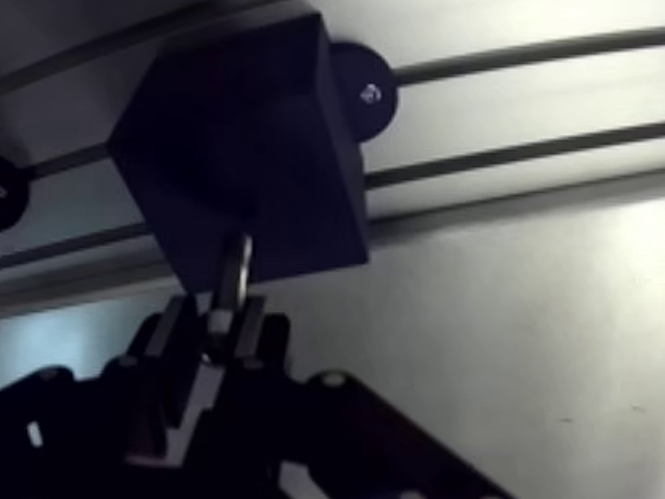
In terms of distance to the camera, between the spot at pixel x=388, y=185 and the spot at pixel x=475, y=351 the larger belongs to the spot at pixel x=475, y=351.
Seen from the camera, the spot at pixel x=60, y=329 lies at a depth of 349 millimeters.
The extra depth of the spot at pixel x=36, y=132 over the spot at pixel x=305, y=115 is 83 millimeters.
Of the spot at pixel x=575, y=313 and the spot at pixel x=614, y=472, the camera is farther from the spot at pixel x=614, y=472.
From the spot at pixel x=575, y=313 to the spot at pixel x=36, y=132 it is 305 millimeters.
The straight-line distance between the spot at pixel x=614, y=472 and the spot at pixel x=475, y=351 is 226 millimeters.
